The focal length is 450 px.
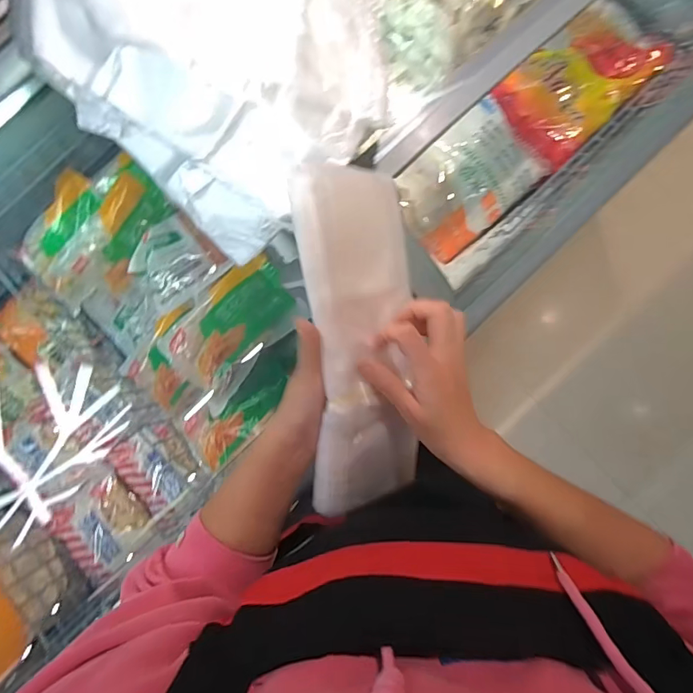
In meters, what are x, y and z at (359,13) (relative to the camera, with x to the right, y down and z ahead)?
(0.017, -0.408, 0.549)

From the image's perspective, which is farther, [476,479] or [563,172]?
[563,172]

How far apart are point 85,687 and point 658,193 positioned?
2501mm

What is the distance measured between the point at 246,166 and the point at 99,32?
181 millimetres

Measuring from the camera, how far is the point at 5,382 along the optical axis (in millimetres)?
1089

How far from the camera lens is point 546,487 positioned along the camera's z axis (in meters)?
0.40

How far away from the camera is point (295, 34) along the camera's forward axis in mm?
498

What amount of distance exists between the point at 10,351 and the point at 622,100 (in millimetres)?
1439

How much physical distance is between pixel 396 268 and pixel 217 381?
534 mm

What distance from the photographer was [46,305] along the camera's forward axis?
1017 mm

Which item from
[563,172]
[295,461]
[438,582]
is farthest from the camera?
[563,172]

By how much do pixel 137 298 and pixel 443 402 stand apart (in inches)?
33.39

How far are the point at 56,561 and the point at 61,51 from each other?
0.97 meters

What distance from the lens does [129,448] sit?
1.02 metres

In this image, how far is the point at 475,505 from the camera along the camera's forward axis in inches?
17.99

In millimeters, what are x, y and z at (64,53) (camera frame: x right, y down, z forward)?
(-292, -304, 470)

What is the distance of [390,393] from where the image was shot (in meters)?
0.39

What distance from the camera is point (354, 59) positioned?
53.2 cm

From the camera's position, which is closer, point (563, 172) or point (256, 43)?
point (256, 43)

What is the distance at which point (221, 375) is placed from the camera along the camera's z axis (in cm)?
84.8

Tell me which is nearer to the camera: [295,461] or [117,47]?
[295,461]

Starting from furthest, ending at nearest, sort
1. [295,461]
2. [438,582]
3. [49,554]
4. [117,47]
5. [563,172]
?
[49,554] → [563,172] → [117,47] → [295,461] → [438,582]

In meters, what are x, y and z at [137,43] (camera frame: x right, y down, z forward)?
(-0.208, -0.304, 0.453)
